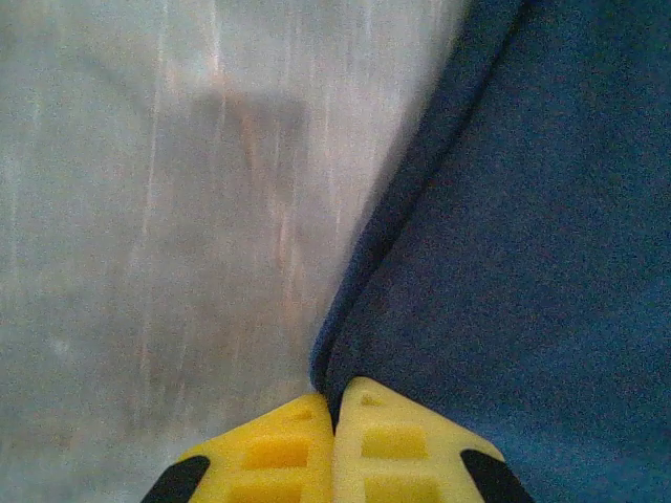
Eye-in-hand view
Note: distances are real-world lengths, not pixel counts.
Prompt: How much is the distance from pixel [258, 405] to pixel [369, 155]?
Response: approx. 6.0 cm

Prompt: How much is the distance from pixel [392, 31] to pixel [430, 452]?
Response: approx. 7.7 cm

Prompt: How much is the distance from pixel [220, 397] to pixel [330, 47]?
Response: approx. 7.6 cm

